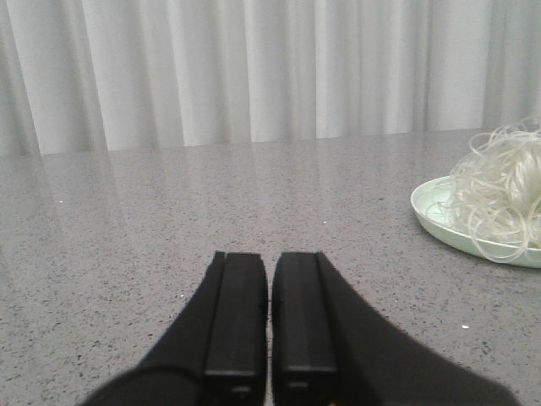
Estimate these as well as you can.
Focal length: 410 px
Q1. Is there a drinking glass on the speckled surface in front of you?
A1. No, there isn't

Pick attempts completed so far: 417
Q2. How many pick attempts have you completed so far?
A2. I have completed 417 pick attempts so far.

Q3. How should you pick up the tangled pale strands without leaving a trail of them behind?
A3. Grip the middle gently, lift slowly

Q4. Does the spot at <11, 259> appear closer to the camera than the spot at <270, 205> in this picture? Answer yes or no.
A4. Yes.

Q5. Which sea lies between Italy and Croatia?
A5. The Adriatic Sea lies between Italy and Croatia.

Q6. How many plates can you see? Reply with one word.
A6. One

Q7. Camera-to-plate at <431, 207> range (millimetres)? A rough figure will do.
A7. About 411 mm.

